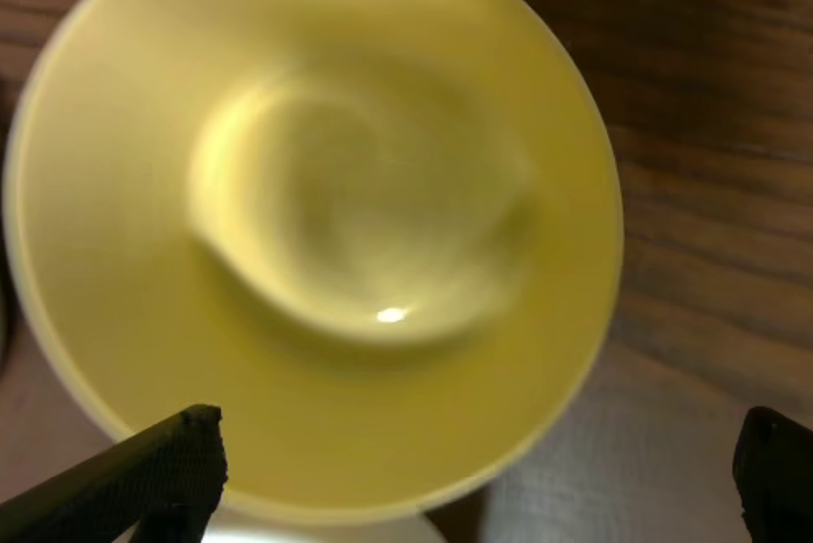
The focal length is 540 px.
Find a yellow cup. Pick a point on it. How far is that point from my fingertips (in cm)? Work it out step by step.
Where the fingertips would meet: pixel (466, 436), depth ≈ 9.5 cm
Yellow cup: pixel (312, 195), depth ≈ 14.9 cm
Ahead = object depth - fingertip depth = 14.9 - 9.5 = 5.4 cm
Right of the fingertips ≈ -4.3 cm
Down from the fingertips ≈ -4.8 cm
Straight-line distance = sqrt(ahead^2 + right^2 + down^2) = sqrt(5.4^2 + (-4.3)^2 + (-4.8)^2) = 8.4 cm
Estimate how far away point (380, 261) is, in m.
0.153
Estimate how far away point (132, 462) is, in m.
0.074
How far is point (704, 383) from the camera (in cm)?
15.8
